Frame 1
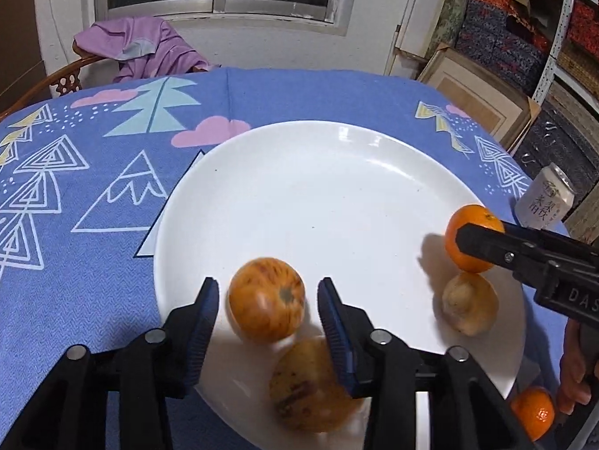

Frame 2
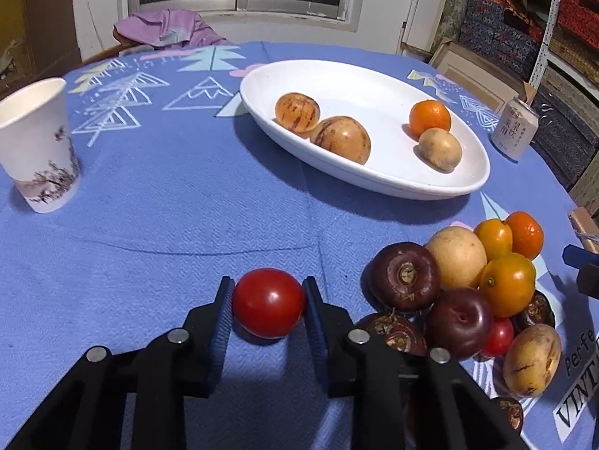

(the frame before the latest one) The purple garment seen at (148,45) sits 65 cm from the camera.
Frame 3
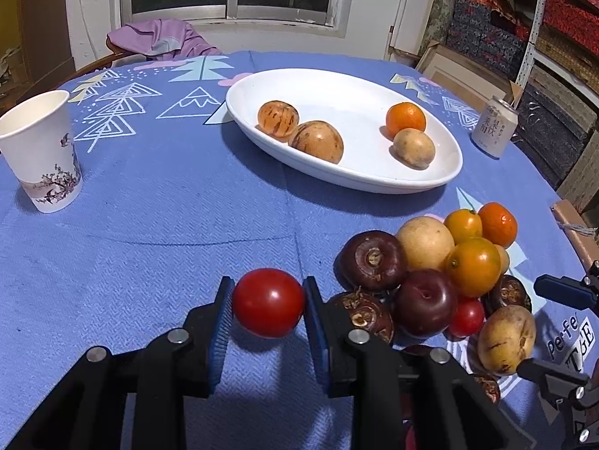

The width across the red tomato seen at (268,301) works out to 3 cm.
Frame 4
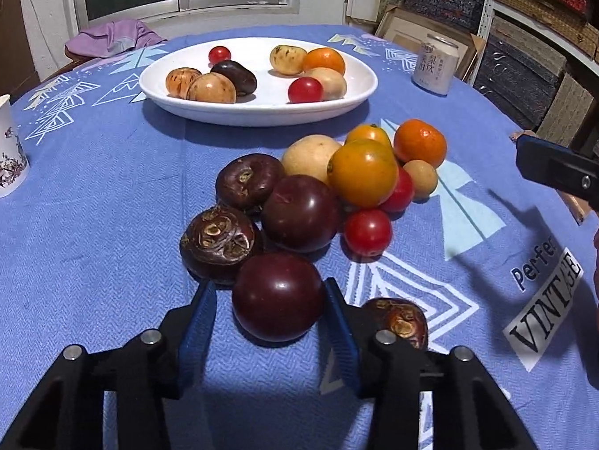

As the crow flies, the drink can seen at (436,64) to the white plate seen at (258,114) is 32 cm.
